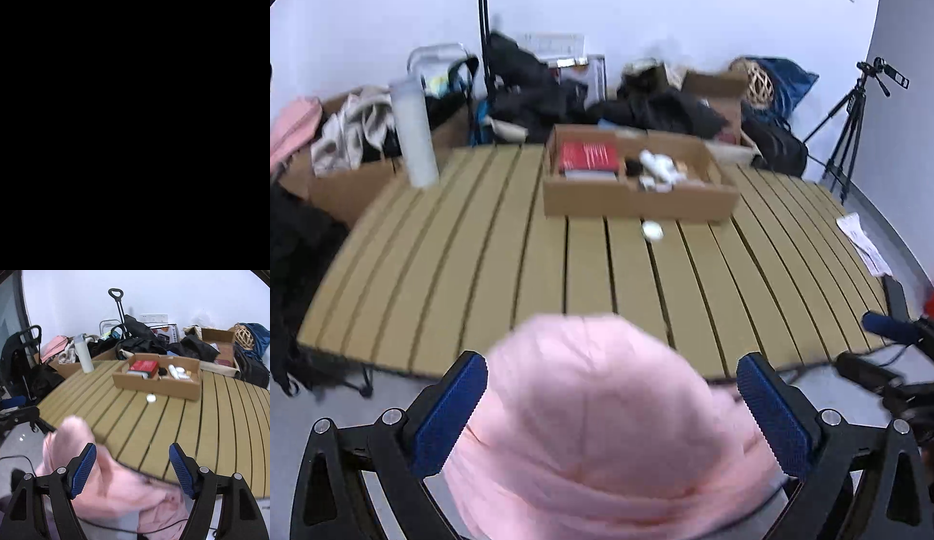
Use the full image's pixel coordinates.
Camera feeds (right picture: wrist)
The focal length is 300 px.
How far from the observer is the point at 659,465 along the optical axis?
174mm

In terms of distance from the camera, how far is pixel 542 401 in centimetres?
20.2

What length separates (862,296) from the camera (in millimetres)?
396

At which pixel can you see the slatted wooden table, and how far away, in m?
[516,275], 0.368 m

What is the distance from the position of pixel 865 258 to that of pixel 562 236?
0.664 m

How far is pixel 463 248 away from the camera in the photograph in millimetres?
391

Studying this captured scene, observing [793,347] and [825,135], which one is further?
[825,135]

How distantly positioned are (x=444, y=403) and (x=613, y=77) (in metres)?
1.175

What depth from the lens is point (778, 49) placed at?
0.796 meters

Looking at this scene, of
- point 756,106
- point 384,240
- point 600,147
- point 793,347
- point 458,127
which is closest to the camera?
point 793,347

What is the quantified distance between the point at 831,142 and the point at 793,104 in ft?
1.646

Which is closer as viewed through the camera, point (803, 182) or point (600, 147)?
point (600, 147)

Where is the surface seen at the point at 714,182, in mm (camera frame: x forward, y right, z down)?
(524, 213, -168)

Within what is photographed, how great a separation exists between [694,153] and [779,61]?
0.746 metres

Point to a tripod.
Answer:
[849,120]

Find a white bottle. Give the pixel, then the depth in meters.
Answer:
(413, 130), 0.400 meters

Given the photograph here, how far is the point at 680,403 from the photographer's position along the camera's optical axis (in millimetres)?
183

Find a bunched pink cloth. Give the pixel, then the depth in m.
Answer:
[604,443], 0.187 m

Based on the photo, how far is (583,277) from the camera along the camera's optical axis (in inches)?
14.76

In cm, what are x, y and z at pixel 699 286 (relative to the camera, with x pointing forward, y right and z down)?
(38.5, 13.2, 2.1)

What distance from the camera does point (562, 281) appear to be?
1.206 ft

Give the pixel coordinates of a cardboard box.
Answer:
(637, 197)
